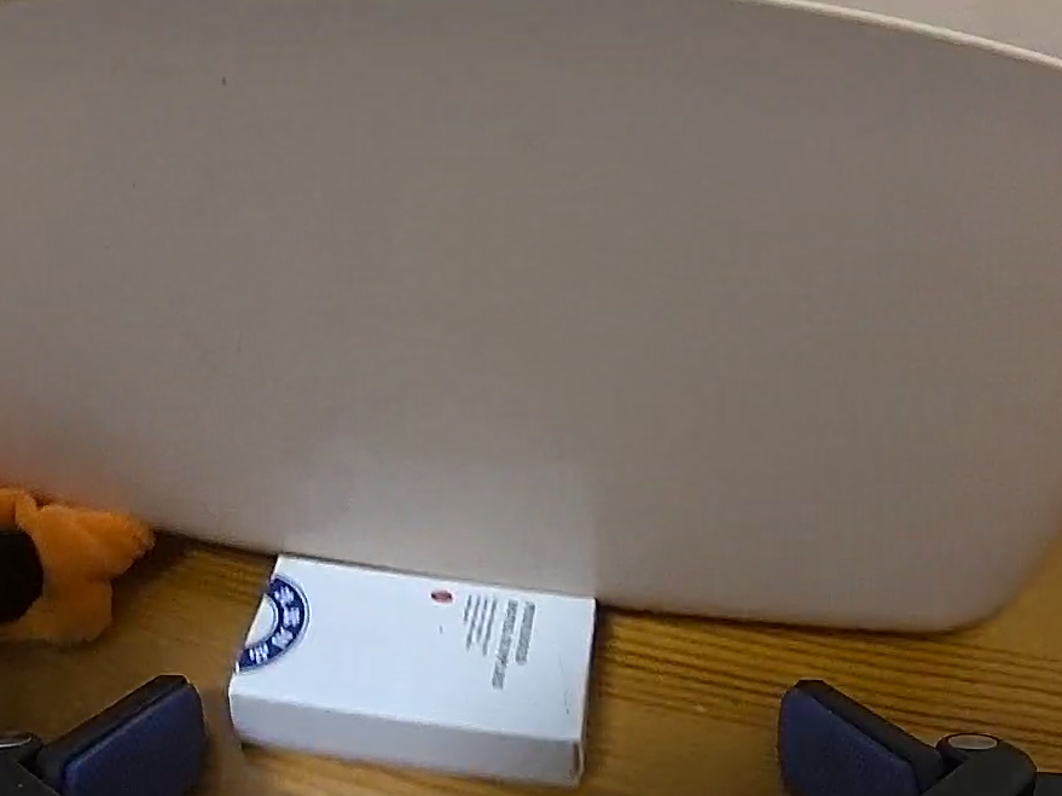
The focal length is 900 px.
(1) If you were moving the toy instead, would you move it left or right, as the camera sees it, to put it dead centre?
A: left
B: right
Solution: B
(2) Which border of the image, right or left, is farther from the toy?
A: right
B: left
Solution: A
